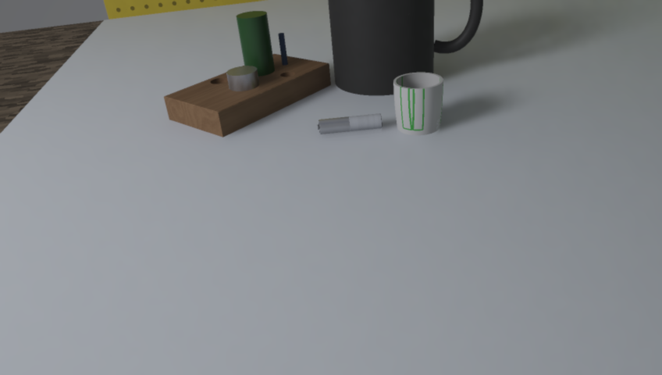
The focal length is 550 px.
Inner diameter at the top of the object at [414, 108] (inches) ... 1.2
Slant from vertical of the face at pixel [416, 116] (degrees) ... 4
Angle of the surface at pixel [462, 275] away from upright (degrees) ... 90
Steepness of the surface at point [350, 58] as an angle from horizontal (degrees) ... 90
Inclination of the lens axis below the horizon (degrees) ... 30
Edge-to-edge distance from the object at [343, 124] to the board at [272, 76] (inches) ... 2.2
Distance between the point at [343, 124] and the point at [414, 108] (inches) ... 2.0
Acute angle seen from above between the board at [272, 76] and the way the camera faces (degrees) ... 43
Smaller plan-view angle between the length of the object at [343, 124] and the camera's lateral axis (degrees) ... 3
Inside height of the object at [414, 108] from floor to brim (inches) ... 1.1
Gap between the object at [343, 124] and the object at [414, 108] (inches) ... 0.4
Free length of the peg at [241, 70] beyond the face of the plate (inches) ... 0.5
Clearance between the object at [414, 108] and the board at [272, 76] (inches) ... 3.8
